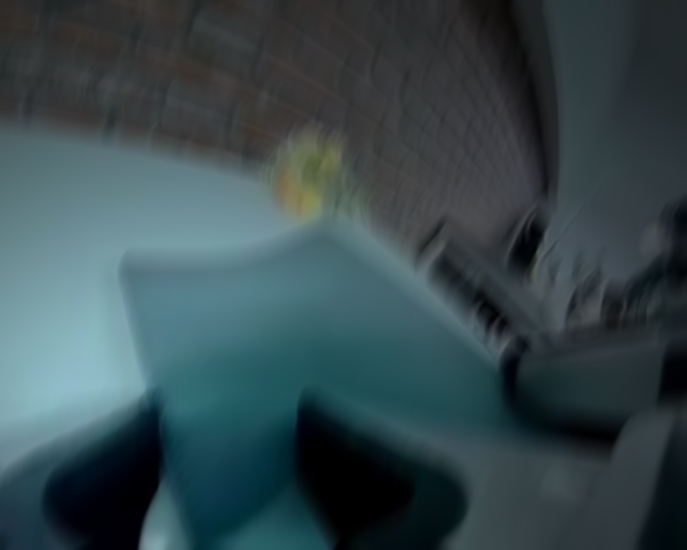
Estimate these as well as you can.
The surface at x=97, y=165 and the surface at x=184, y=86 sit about 0.24 meters from each other.
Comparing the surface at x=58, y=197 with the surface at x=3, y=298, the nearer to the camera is the surface at x=3, y=298.
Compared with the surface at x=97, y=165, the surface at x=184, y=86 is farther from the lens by 0.15 meters.
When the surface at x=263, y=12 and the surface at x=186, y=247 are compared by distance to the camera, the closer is the surface at x=186, y=247.
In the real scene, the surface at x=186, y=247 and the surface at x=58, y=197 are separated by 0.10 meters, point to point.
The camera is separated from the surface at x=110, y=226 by 0.15 meters.
